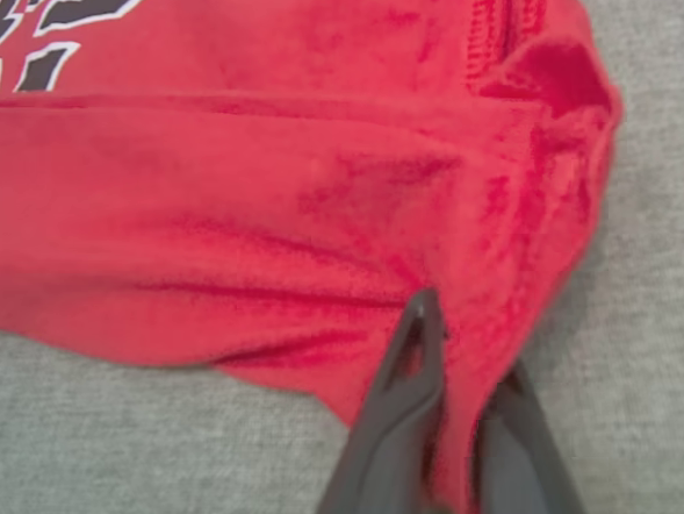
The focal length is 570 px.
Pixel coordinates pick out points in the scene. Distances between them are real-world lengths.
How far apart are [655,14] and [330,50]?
0.234ft

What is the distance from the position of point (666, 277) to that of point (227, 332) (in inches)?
2.96

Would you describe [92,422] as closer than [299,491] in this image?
No

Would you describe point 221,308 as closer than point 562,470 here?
No

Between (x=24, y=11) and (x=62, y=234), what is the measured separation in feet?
0.376

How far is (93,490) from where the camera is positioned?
105mm

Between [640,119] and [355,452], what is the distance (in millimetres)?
77

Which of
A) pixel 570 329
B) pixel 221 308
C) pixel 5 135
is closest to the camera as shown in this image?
pixel 570 329

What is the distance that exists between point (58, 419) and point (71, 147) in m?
0.060

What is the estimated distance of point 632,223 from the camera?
88 millimetres

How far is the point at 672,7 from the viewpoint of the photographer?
0.107 meters

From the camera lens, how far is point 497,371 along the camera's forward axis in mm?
76

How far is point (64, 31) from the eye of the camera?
0.596ft

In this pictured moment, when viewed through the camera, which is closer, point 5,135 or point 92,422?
point 92,422

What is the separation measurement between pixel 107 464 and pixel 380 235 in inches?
2.44

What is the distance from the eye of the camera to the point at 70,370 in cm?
11.9

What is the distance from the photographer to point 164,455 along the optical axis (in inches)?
4.04

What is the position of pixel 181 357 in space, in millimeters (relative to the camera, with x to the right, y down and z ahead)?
(-28, 18, 108)

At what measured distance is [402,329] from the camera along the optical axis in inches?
3.46

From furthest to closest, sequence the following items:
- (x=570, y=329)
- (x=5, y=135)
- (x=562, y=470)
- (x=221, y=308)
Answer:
1. (x=5, y=135)
2. (x=221, y=308)
3. (x=570, y=329)
4. (x=562, y=470)

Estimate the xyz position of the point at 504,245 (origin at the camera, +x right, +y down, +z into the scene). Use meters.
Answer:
(0.026, -0.002, 0.089)

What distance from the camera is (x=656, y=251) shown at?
0.275 feet

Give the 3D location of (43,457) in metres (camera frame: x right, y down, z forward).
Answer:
(-0.053, 0.037, 0.113)
